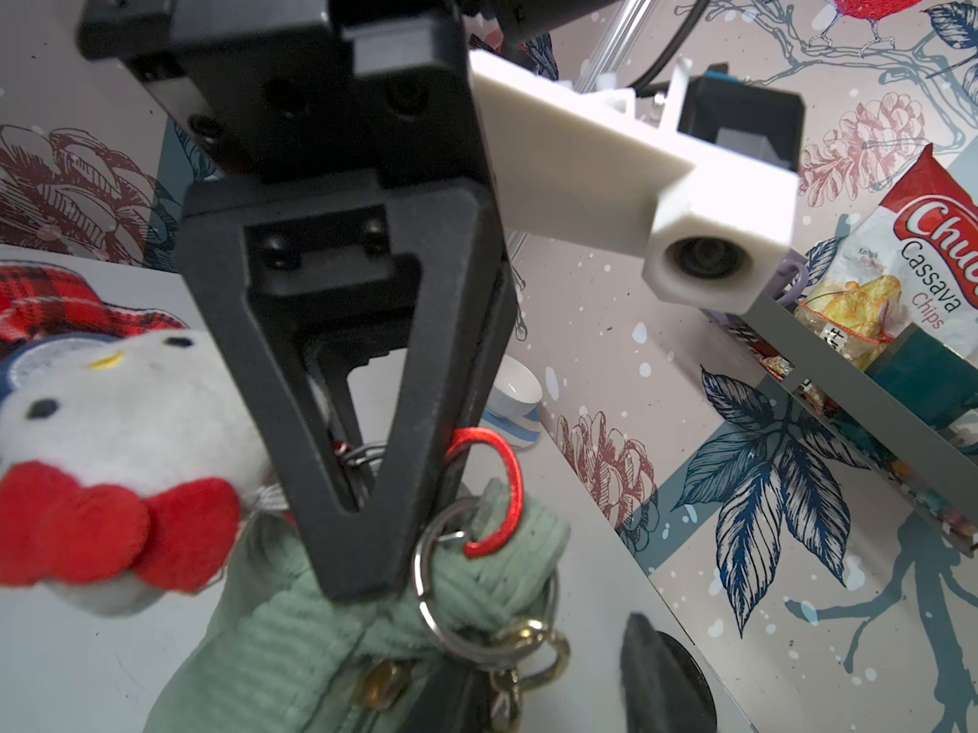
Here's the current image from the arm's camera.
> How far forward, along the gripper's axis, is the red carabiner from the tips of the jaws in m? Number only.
0.020
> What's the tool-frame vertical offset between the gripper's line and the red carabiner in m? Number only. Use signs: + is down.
-0.035
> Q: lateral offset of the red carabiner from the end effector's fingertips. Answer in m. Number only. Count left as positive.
0.020
